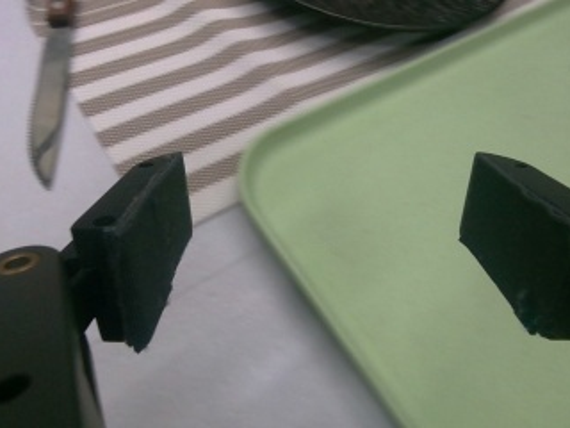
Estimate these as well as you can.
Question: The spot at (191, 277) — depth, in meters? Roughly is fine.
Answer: 0.16 m

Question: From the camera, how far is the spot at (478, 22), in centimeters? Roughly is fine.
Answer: 26 cm

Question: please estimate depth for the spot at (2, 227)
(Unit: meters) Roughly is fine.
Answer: 0.17 m

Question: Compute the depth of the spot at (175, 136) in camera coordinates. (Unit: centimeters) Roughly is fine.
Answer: 20 cm

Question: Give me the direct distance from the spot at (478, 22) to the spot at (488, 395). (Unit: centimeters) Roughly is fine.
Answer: 24 cm

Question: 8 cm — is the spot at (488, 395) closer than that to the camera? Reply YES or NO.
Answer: NO

